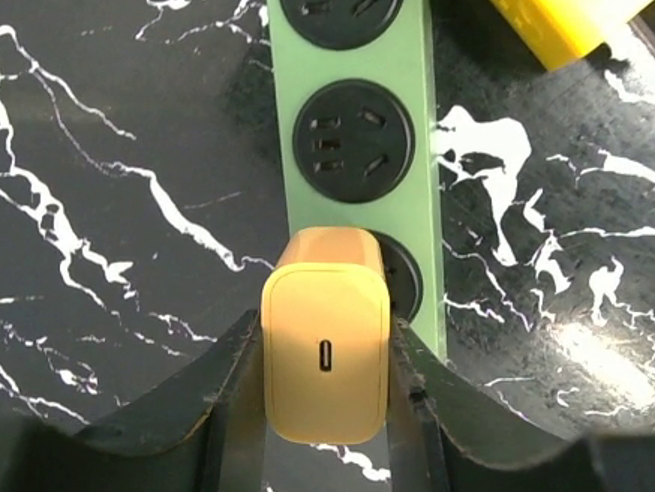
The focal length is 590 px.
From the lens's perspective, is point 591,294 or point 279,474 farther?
point 279,474

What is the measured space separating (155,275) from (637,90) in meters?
0.183

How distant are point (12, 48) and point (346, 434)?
0.195 m

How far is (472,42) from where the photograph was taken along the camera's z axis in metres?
0.188

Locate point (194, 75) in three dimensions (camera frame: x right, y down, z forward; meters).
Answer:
(-0.048, -0.061, 0.211)

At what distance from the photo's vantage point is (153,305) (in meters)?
0.236

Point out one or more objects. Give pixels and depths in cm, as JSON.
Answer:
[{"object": "tan plug", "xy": [326, 351], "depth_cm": 12.8}, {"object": "green power strip", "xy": [346, 62], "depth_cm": 16.9}]

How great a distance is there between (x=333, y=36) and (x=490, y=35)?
0.179ft

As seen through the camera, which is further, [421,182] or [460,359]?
[460,359]

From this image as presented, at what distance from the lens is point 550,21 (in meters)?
0.131

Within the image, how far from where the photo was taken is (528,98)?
7.38 inches

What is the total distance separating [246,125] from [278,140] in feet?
0.042

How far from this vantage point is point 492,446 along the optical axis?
0.071m

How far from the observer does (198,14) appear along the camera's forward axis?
0.206 meters

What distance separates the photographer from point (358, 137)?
0.171 metres

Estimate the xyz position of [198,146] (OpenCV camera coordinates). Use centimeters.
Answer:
(-4.7, -3.7, 21.7)

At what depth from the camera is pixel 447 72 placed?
0.628 feet

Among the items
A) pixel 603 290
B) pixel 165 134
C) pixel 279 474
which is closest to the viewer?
pixel 603 290
